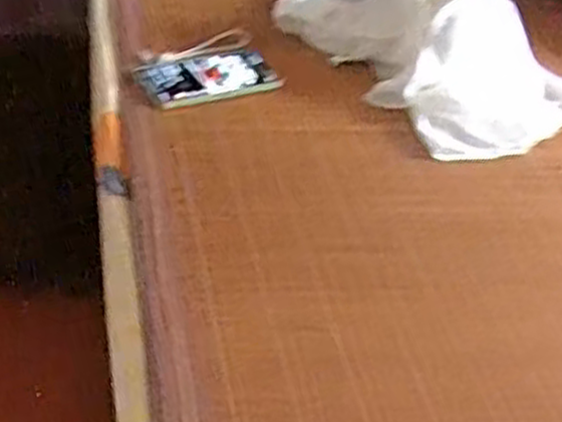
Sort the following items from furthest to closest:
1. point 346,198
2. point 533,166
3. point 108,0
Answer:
point 108,0 → point 533,166 → point 346,198

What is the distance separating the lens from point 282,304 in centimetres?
66.9

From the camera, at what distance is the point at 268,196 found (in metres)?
0.781

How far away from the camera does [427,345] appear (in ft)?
2.201

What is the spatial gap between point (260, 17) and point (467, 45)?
0.278 meters

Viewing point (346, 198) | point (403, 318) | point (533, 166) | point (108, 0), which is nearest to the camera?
point (403, 318)

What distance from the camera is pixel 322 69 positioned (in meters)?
0.980

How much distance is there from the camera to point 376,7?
979mm

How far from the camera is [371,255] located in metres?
0.727

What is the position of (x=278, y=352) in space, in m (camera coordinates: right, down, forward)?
(-0.003, 0.110, 0.630)

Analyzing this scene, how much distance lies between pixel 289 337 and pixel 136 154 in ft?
0.869

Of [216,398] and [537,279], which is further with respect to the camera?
[537,279]

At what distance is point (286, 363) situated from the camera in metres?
0.626

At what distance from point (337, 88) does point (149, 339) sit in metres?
0.443

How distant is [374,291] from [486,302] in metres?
0.100

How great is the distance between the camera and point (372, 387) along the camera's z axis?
2.067 ft

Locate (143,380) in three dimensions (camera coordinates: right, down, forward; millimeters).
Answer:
(-105, 128, 603)

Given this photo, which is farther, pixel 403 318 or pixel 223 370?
pixel 403 318

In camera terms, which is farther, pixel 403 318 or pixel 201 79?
pixel 201 79

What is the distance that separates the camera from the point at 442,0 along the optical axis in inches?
37.42

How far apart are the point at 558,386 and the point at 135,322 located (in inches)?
13.51

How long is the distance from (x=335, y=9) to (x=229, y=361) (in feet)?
1.979

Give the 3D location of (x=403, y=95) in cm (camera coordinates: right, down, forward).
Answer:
(14.0, -13.3, 92.1)
